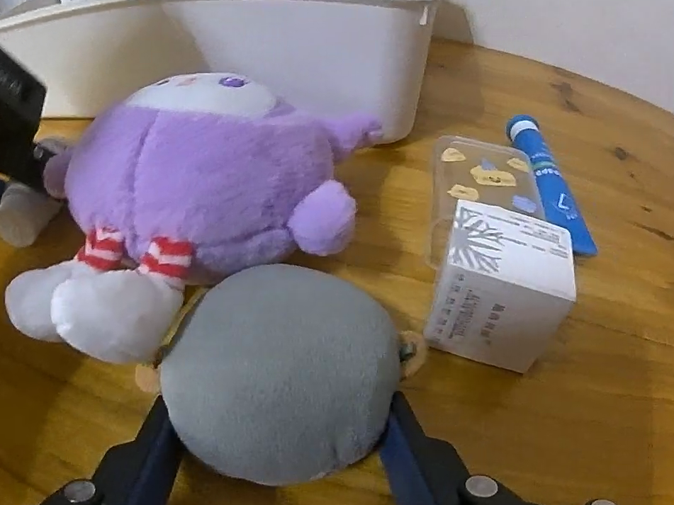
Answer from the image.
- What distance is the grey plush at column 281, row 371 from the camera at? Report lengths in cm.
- 9.9 cm.
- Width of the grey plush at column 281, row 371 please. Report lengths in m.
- 0.057 m.
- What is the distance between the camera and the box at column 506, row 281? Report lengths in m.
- 0.106 m.
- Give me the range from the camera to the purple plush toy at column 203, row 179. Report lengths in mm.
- 119 mm.
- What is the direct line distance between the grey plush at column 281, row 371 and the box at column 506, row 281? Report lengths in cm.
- 6.4 cm.
